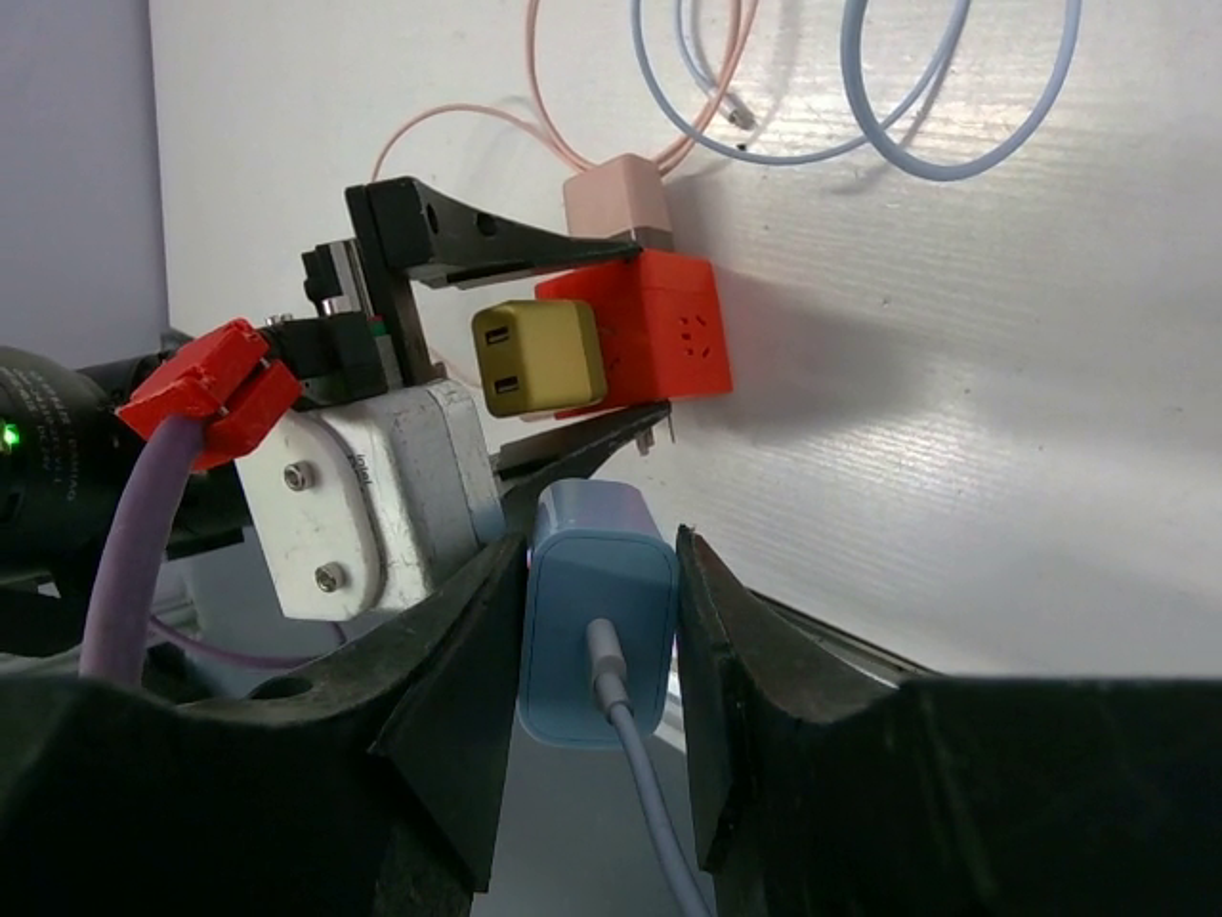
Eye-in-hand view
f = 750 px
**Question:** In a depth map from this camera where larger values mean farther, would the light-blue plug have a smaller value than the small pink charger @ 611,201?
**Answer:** Yes

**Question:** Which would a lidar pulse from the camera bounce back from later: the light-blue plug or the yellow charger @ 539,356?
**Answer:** The yellow charger

